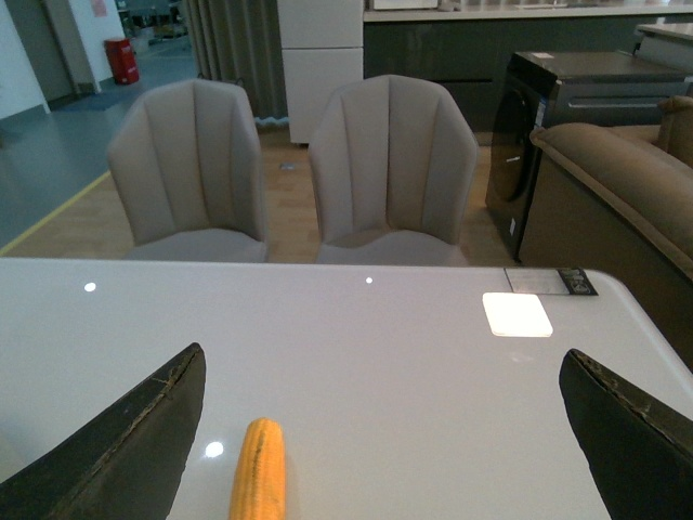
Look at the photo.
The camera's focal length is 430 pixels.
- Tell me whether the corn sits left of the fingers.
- Yes
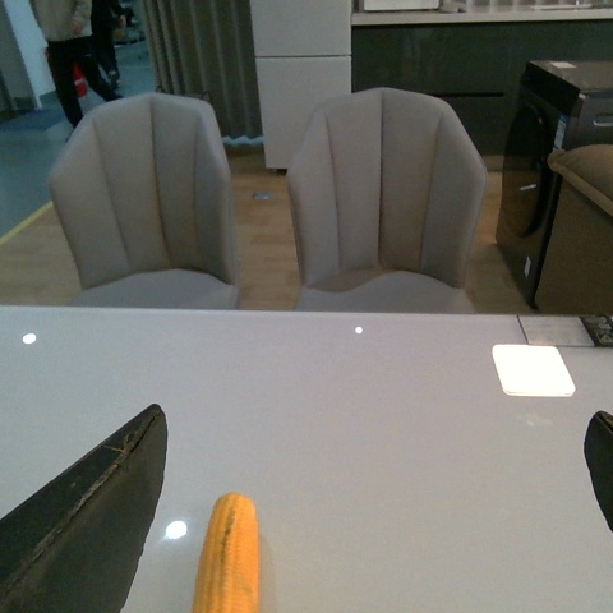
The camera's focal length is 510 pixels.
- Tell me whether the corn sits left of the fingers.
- Yes
